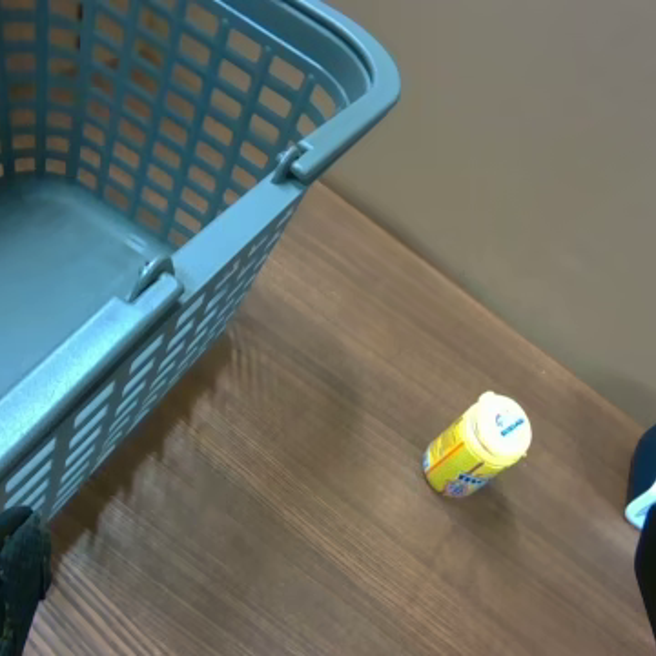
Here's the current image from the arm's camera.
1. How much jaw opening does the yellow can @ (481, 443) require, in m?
0.052 meters
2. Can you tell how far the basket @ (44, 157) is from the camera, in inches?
20.2 inches
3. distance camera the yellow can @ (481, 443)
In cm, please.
46.7 centimeters
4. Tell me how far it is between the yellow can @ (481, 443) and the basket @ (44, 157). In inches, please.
17.5 inches
